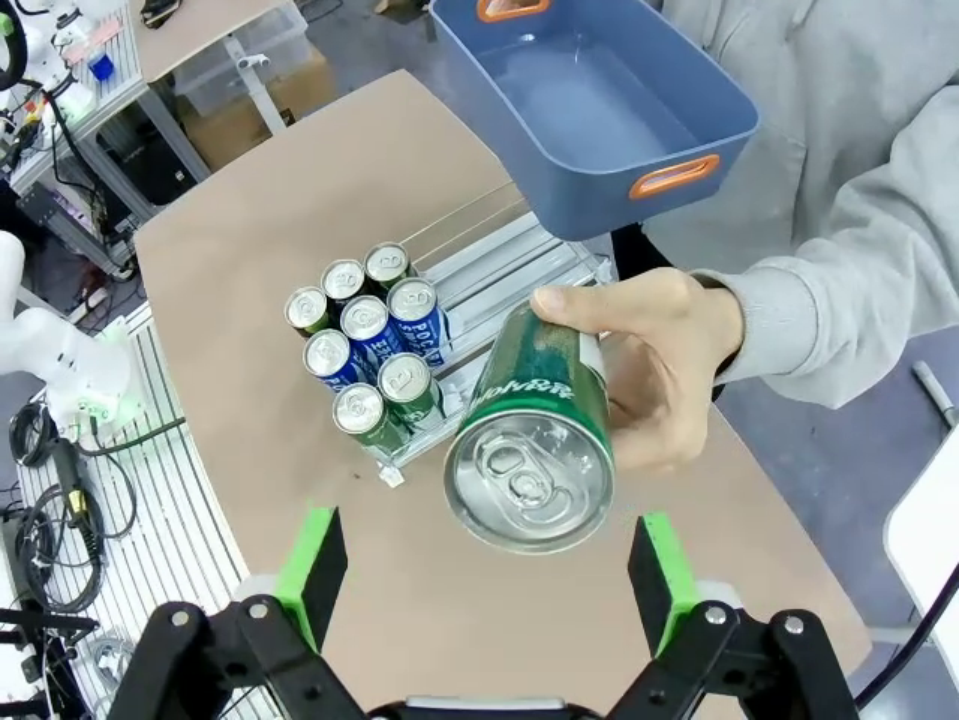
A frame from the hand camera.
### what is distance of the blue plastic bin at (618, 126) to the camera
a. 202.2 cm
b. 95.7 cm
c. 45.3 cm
c.

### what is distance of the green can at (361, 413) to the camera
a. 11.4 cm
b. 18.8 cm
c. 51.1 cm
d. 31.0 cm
c.

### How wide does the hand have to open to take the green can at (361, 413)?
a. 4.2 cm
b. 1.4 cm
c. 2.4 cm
a.

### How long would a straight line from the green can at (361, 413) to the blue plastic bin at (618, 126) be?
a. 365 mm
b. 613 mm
a.

